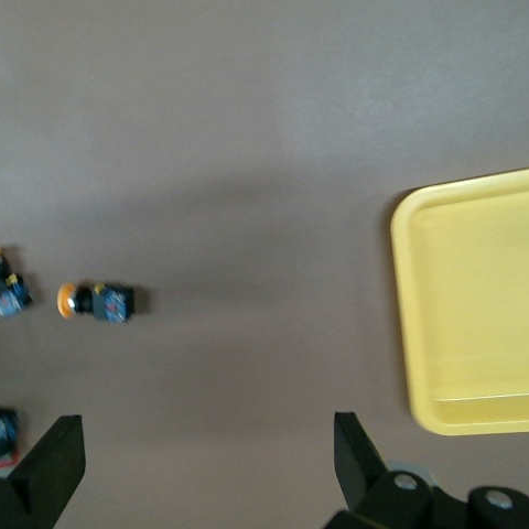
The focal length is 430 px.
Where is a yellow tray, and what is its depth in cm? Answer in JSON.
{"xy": [490, 248], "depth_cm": 41.6}
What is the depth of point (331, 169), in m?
0.422
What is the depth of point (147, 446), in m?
0.556
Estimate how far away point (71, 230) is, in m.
0.491
